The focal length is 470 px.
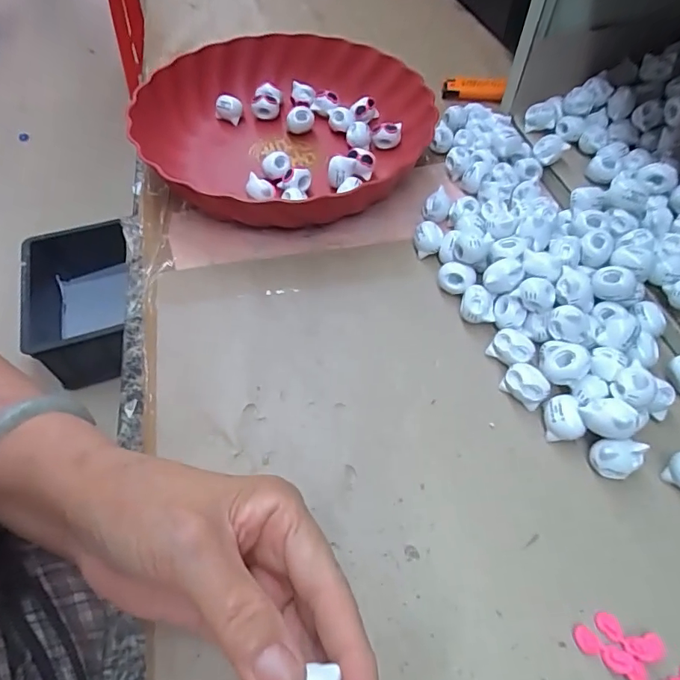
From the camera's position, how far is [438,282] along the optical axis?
0.33m

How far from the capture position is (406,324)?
0.32 metres

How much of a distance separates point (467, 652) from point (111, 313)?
1347 mm

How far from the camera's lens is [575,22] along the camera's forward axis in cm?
39.2

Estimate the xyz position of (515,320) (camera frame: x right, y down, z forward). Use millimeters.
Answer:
(115, -12, 309)

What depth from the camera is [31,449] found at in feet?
0.68

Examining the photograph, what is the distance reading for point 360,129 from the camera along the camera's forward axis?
0.42m

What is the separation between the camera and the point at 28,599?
25.7 centimetres

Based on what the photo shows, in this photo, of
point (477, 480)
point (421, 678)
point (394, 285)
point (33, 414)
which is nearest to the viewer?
point (421, 678)

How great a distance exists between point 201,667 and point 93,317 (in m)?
1.30

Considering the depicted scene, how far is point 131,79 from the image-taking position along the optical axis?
2.37m

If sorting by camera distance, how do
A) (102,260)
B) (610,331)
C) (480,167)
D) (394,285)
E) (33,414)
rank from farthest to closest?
(102,260)
(480,167)
(394,285)
(610,331)
(33,414)

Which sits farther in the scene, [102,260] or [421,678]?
[102,260]

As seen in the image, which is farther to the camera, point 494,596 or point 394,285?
point 394,285

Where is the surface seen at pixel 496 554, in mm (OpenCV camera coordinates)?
(78, 107, 235)

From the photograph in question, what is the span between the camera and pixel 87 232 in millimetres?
1233

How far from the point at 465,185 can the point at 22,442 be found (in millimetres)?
361

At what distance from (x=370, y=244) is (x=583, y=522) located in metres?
0.23

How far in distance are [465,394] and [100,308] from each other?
4.207 feet

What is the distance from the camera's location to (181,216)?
379 mm

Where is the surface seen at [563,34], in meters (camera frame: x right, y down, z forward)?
(0.189, -0.258, 0.400)

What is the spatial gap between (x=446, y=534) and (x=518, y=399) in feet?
0.31

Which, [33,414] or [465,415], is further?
[465,415]
